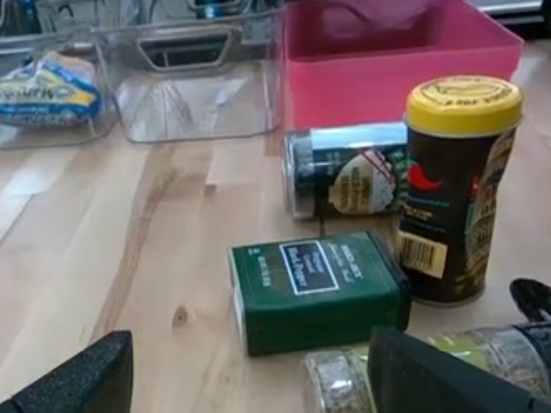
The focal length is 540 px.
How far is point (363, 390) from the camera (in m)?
0.193
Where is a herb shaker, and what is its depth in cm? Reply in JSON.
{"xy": [536, 353], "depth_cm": 19.6}
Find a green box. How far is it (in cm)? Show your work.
Position in the image: (322, 287)
Opposite edges: (234, 302), (406, 281)
Size in the image = sqrt((406 - 234)**2 + (302 - 281)**2) = 173 px
Actual size ~ 8.3 cm
Distance from the camera = focal length * actual size / size in the image = 540 * 8.3 / 173 = 25.9 cm
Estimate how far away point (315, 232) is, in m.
0.353
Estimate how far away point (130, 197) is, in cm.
42.2
